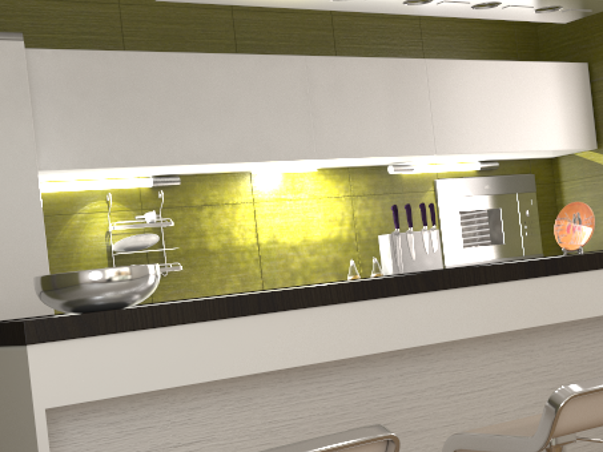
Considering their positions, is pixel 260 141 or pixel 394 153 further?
pixel 394 153

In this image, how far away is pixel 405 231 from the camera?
5.51 metres

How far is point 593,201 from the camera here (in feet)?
19.3

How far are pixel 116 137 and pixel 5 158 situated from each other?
1.62 feet

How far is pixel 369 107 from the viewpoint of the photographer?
5.04 meters

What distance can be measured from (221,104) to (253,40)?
2.02 feet

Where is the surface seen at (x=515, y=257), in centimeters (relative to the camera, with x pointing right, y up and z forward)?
(107, -16, 586)

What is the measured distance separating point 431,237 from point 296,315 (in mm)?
2516

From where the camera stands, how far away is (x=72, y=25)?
185 inches

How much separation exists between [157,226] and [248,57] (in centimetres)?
77

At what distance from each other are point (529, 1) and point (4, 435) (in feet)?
7.28

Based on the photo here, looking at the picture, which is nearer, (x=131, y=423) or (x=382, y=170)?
(x=131, y=423)

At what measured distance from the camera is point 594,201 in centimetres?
586

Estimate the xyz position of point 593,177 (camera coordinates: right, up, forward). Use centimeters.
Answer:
(147, 25, 586)

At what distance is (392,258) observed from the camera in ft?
17.2

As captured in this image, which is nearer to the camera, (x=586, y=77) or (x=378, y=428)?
(x=378, y=428)

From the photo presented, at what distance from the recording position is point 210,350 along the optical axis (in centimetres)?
282

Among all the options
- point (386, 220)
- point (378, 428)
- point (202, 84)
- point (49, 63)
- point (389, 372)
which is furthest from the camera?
point (386, 220)

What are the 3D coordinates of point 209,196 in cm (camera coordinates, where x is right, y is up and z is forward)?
(-38, 12, 495)

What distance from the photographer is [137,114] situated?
14.5 feet

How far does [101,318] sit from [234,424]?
0.57m

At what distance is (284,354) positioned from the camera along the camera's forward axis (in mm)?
2931

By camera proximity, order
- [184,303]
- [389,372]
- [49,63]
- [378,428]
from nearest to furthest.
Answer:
[378,428] < [184,303] < [389,372] < [49,63]
